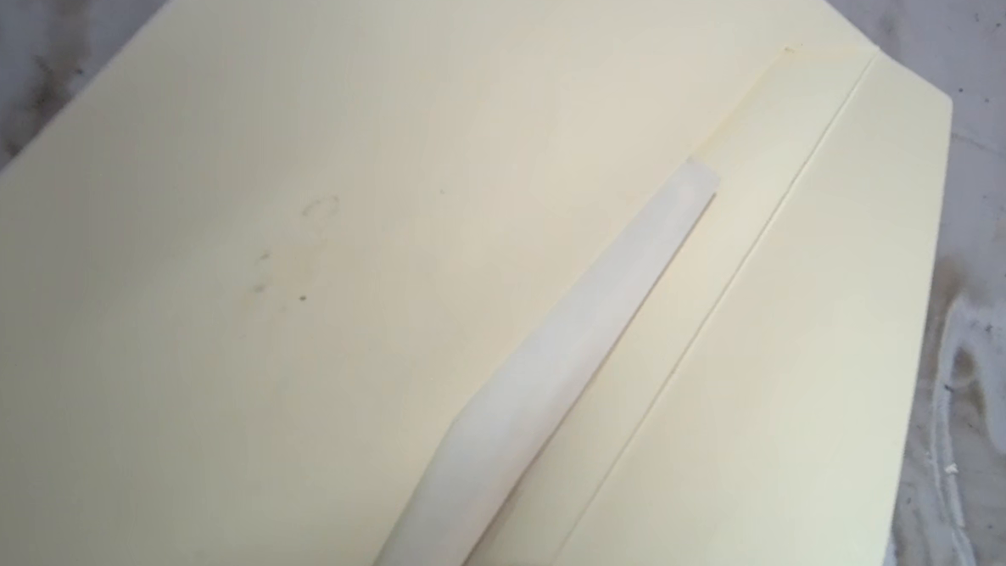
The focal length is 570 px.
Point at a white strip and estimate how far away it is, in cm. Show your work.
Position in the image: (506, 422)
Edge pixels: (433, 455), (503, 501)
Size in pixels = √((503 − 433)² + (501 − 455)²) = 84 px
Actual size ≈ 1.4 cm
Distance from the camera = focal length × actual size / size in pixels = 570 × 1.4 / 84 = 9.5 cm
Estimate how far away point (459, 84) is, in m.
0.110
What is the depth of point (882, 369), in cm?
11.5
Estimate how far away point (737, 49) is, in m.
0.120
